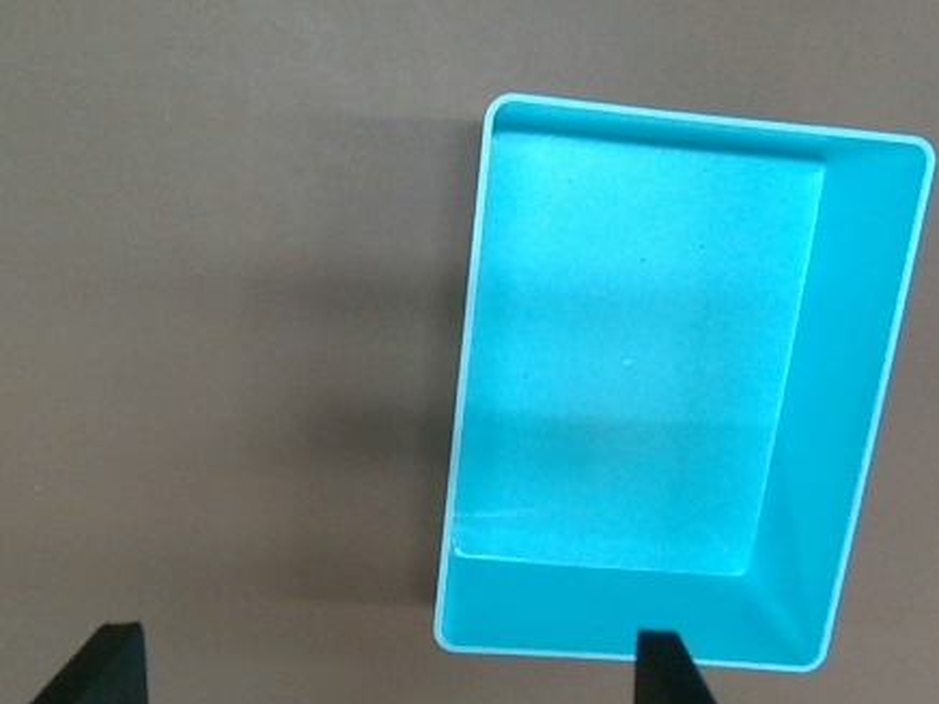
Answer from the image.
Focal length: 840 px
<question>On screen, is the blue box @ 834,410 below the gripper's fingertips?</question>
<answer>no</answer>
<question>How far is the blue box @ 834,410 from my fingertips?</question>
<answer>421mm</answer>
